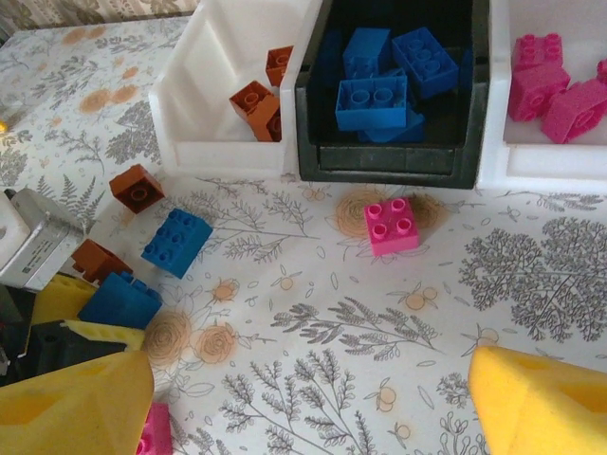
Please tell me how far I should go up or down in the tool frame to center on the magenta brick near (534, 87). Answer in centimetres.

Go 5 centimetres up.

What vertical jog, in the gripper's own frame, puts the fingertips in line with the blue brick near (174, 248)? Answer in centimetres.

It's 6 centimetres down.

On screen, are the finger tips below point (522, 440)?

No.

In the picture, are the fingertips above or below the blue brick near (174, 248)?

The fingertips appear below the blue brick near (174, 248) in the picture.

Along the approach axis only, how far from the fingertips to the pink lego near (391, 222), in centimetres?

Estimated 16 centimetres.

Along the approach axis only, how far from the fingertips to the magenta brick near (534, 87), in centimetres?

Estimated 20 centimetres.

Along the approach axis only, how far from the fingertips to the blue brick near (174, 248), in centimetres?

Estimated 18 centimetres.

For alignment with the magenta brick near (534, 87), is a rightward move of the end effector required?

Yes.

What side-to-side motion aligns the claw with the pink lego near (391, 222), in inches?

For the pink lego near (391, 222): 2 inches right.

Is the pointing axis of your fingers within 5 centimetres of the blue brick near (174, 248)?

No.

